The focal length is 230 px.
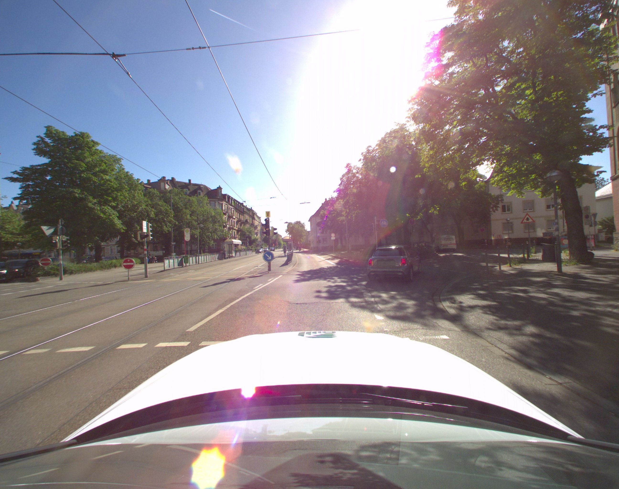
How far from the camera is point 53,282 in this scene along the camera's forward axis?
1463 cm

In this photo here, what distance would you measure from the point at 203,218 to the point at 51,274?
2656 cm

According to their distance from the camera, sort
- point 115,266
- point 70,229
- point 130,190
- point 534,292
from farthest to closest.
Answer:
point 130,190, point 115,266, point 70,229, point 534,292

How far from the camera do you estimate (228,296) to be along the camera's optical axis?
7.11 m

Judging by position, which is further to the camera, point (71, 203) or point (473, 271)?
point (71, 203)

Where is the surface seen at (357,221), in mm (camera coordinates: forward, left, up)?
(22169, -4189, 1997)

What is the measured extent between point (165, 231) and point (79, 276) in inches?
789

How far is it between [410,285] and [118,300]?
9.77 metres

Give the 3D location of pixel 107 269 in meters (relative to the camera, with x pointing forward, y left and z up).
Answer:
(22.21, 19.80, -2.52)

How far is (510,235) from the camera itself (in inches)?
1386

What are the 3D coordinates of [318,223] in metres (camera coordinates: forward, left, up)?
(63.14, -1.38, 5.23)

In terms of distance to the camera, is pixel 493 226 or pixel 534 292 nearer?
pixel 534 292

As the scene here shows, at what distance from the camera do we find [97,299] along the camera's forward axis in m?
7.81

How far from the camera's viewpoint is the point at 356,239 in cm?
6588

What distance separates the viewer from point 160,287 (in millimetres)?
9656

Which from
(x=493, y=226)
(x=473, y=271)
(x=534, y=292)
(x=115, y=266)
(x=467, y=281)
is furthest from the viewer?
(x=493, y=226)

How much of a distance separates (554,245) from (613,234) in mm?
15249

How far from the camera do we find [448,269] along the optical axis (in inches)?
468

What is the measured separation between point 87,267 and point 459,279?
92.0 feet

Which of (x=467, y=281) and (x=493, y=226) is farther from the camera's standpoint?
(x=493, y=226)

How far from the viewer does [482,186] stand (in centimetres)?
3124

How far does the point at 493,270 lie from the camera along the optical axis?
10585mm

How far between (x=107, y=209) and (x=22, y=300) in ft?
56.7
